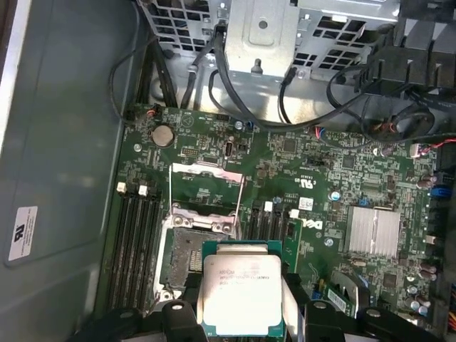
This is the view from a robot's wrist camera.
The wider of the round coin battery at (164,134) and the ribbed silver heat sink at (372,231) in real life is the ribbed silver heat sink.
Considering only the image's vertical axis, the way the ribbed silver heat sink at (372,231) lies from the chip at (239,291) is up.
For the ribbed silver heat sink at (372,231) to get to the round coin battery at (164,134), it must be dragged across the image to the left.
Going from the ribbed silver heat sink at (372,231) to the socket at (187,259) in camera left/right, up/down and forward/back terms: 170mm to the left, 28mm down and 9mm forward.
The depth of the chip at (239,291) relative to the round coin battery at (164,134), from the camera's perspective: closer.
